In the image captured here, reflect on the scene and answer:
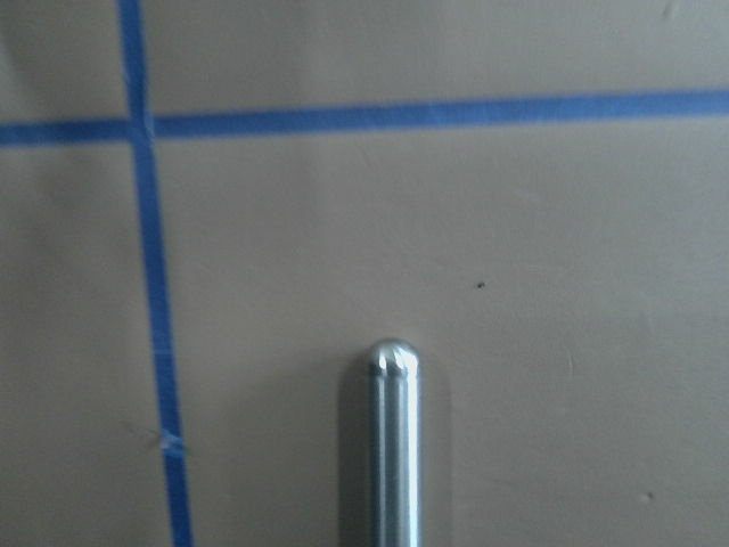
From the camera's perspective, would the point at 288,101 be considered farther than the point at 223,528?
No

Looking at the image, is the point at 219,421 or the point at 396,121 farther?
the point at 219,421

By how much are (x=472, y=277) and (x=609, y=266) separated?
5.4cm

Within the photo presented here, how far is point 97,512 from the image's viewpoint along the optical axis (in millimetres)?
241

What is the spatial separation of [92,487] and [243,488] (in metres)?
0.070

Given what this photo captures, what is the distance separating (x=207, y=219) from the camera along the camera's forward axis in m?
0.219

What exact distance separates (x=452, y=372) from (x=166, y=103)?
160 mm

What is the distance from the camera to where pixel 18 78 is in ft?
0.711

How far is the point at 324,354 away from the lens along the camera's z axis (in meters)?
0.223

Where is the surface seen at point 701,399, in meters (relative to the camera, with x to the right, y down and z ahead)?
(0.137, 0.050, 0.215)

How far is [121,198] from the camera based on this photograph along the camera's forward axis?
221 mm

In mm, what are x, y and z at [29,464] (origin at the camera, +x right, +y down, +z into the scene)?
(-153, 85, 240)

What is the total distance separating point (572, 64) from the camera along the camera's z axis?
0.659ft

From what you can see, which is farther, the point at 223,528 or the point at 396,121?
the point at 223,528

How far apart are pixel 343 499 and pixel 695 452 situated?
14.8 centimetres

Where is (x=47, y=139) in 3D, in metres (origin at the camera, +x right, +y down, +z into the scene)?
(-0.132, -0.057, 0.220)

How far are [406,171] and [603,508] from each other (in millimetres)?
164

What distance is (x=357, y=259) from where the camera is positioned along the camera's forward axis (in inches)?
8.54

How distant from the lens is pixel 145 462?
23.6cm

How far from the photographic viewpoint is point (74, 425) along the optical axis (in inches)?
9.29

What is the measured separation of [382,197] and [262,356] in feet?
0.274
